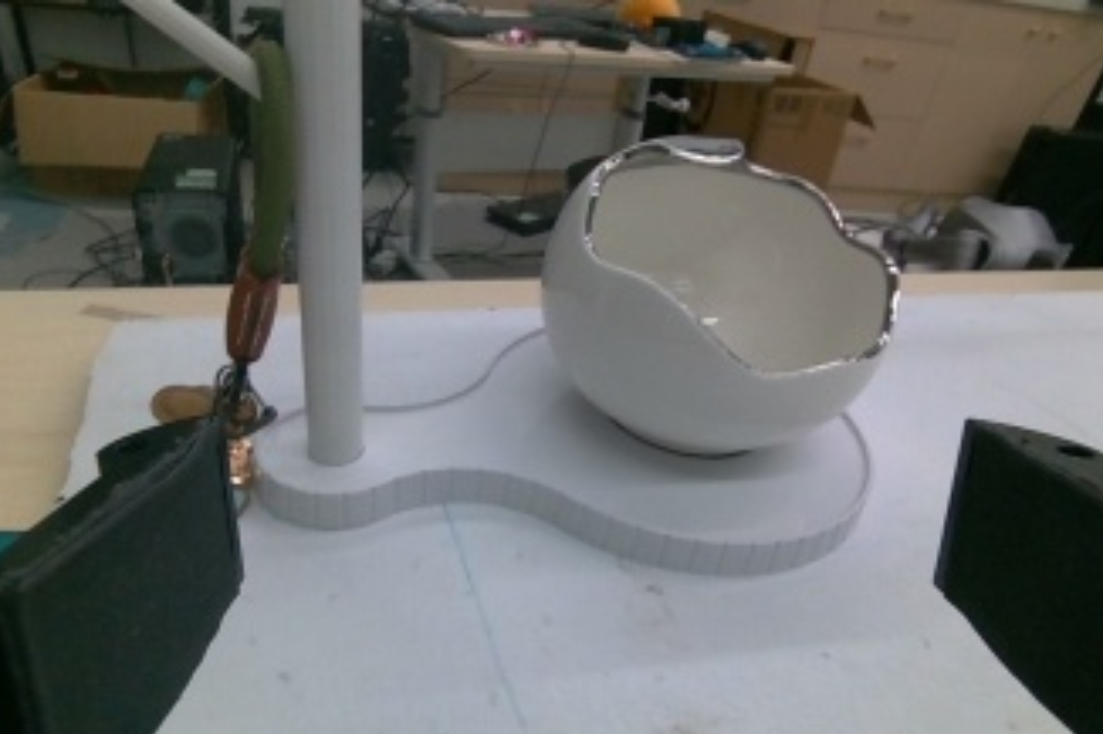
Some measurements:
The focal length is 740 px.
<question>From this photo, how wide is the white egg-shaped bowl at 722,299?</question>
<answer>roughly 4.9 inches</answer>
